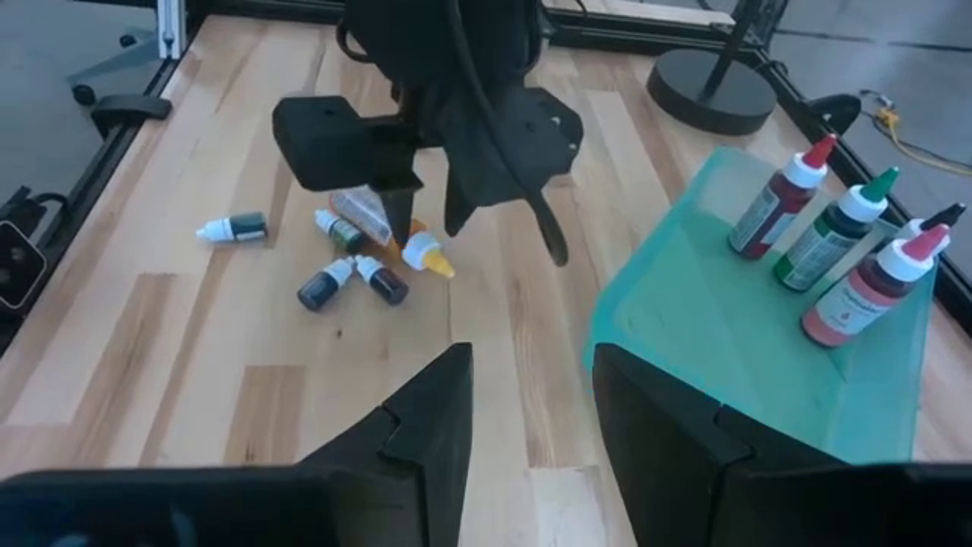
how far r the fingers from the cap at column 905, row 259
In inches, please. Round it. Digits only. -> 14
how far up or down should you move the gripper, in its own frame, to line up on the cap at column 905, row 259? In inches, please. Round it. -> 2 down
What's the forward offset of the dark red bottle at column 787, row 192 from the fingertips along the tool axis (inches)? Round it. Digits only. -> 11
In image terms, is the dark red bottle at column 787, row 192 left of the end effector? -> Nope.
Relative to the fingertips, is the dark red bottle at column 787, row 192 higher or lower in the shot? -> Higher.
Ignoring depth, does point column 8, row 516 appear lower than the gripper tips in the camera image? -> Yep.
